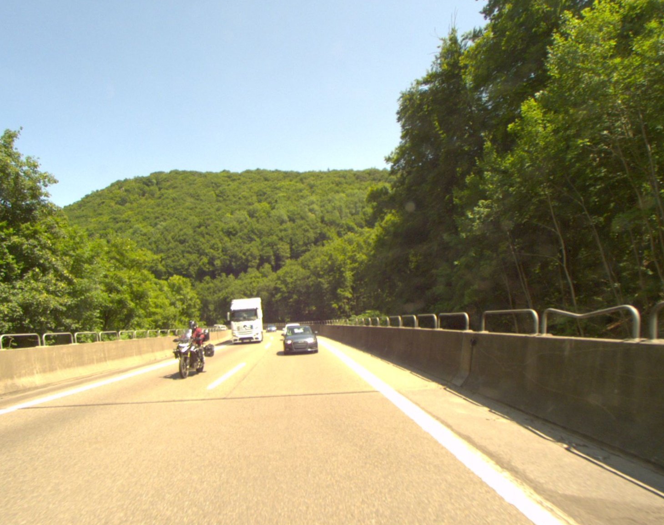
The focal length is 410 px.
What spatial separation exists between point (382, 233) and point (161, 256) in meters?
36.3

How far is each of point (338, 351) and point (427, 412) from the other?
1522 centimetres

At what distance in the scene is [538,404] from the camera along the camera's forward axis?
19.3 ft

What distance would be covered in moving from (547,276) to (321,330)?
865 inches

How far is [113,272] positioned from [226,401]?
23.4 meters

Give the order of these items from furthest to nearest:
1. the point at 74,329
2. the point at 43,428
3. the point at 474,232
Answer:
the point at 474,232 > the point at 74,329 > the point at 43,428

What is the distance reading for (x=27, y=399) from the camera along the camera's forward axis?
32.8 ft

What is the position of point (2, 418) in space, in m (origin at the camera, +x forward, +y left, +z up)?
(7.61, 6.76, -3.15)

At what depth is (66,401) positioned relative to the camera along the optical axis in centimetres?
929

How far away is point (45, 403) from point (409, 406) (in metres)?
8.58

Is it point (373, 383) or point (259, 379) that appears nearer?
point (373, 383)

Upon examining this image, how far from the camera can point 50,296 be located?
1980cm

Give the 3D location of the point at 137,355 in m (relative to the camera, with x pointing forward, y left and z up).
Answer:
(18.82, 9.38, -4.44)

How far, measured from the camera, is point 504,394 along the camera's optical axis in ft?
22.7

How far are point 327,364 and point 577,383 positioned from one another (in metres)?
12.1

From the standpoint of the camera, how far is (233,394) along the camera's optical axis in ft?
31.2

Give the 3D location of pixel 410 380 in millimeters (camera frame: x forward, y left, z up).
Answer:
(11426, -2179, -3307)

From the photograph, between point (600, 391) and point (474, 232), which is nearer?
point (600, 391)

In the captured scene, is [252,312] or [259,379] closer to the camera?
[259,379]

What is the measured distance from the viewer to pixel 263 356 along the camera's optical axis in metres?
20.6

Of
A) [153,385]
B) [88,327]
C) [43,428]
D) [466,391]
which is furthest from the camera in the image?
[88,327]

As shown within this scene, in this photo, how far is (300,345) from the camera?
62.6 ft

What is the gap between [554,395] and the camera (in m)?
5.62
